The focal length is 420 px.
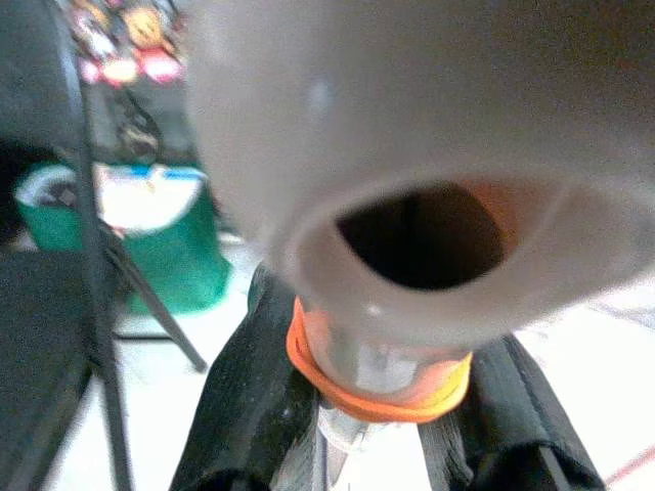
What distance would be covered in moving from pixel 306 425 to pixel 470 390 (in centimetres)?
2.5

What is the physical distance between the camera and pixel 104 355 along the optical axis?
1.545 feet

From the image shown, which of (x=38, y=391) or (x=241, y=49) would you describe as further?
(x=38, y=391)

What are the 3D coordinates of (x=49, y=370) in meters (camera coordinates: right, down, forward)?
(-0.291, 0.129, 0.428)

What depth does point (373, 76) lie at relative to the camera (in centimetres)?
4.7

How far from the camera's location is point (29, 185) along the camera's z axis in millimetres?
901

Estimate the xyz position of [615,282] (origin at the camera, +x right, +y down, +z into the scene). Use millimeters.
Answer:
(33, 4, 49)

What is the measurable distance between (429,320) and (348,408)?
0.020 m

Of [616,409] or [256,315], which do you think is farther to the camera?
[616,409]

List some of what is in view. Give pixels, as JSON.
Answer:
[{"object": "pinkish end cap", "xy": [389, 257]}]

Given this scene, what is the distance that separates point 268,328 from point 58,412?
0.460 m

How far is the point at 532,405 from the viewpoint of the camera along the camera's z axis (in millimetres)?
60

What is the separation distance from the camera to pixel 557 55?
45 millimetres

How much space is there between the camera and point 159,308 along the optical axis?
0.639m

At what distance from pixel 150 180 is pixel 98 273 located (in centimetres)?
54.7

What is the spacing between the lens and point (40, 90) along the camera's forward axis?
390 mm

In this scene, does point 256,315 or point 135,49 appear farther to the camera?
point 135,49

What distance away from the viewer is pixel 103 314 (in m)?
0.463
